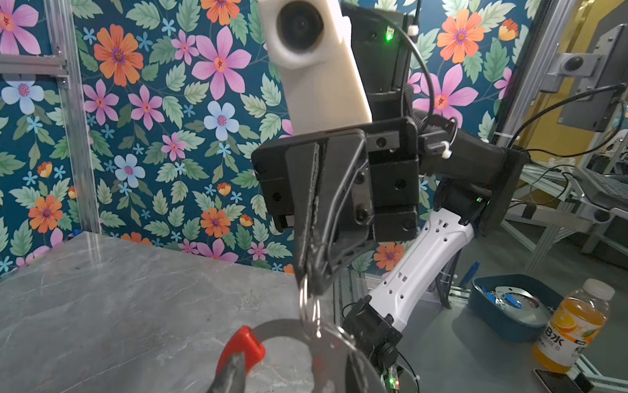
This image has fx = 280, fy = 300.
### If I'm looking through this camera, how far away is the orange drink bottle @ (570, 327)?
About 22.7 inches.

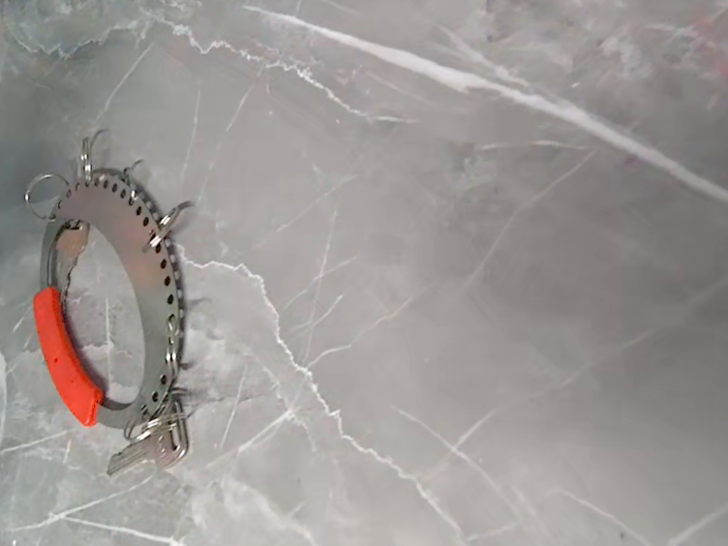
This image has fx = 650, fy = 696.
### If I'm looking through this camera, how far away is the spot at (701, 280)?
About 6.3 inches.

